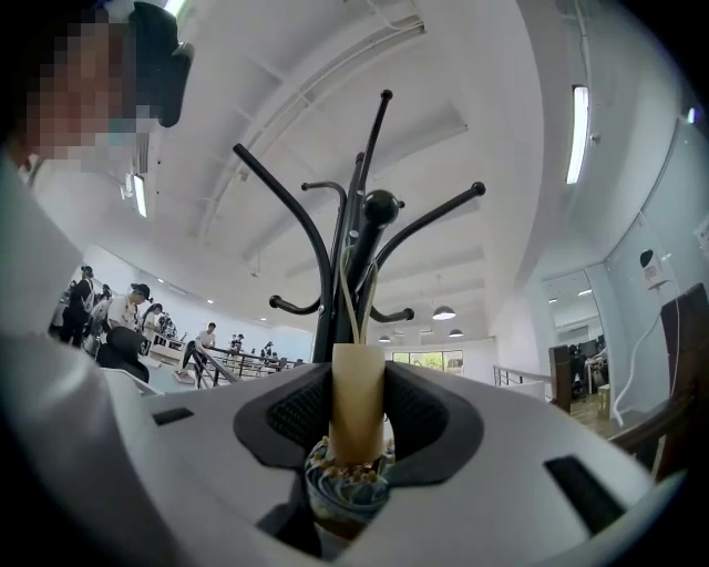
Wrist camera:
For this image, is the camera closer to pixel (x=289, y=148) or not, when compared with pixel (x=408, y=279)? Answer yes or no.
Yes.
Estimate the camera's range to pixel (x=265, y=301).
5.05 m.
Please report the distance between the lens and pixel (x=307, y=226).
0.19 m.
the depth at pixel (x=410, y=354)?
5.44 m.
